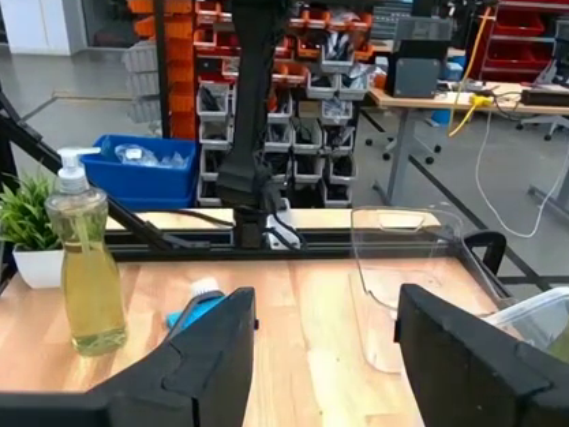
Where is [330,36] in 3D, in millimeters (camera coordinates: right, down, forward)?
(223, -856, 2146)

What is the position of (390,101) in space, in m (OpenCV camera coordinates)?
(0.538, -0.565, 2.244)

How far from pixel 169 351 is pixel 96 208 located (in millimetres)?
436

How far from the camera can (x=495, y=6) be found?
451.9 centimetres

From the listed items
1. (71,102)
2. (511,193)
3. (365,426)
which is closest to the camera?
(365,426)

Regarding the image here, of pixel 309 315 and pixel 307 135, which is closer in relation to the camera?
pixel 309 315

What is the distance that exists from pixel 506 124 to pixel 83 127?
4.441 metres

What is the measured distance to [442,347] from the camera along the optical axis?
0.079 metres

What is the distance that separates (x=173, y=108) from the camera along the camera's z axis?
2.517m

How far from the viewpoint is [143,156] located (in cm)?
244.4

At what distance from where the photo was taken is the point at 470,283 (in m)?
0.710

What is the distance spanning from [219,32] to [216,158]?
0.642m

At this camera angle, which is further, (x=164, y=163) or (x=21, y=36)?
(x=21, y=36)

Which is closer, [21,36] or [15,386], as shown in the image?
[15,386]

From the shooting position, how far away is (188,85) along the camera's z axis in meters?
2.405

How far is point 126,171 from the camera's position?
2215 mm

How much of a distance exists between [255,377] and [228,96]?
1948 mm

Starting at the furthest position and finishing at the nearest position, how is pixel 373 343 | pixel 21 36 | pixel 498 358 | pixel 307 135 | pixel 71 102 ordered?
pixel 21 36
pixel 71 102
pixel 307 135
pixel 373 343
pixel 498 358

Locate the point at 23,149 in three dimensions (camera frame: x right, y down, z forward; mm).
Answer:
(-357, -88, 597)

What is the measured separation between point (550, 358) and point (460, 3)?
5.221 m

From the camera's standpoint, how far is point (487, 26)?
4649mm

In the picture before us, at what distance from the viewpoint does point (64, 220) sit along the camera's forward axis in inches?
17.85

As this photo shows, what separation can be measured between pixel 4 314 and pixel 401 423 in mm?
522
